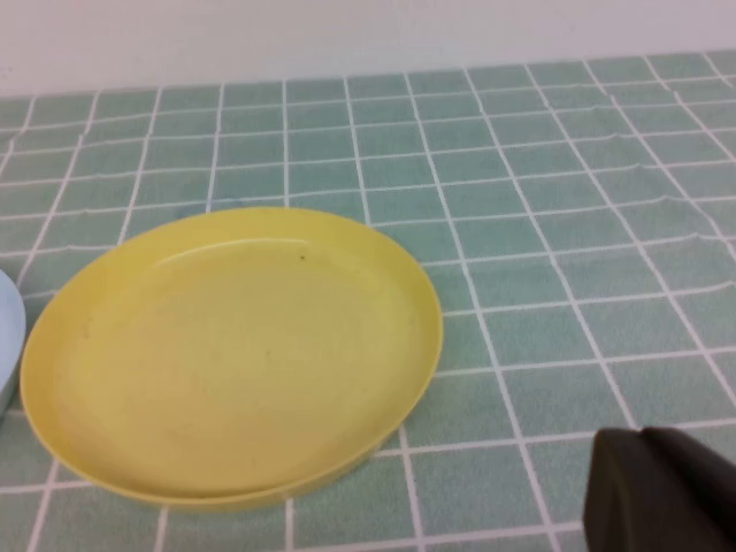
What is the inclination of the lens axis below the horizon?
40°.
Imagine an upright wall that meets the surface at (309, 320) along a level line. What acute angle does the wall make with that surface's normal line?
0°.
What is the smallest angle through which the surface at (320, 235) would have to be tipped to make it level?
44°.
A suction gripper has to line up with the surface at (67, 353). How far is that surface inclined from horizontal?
34°.
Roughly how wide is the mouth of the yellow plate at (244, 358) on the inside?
18.5 centimeters.
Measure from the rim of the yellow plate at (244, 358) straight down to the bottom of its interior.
1.6 centimeters.
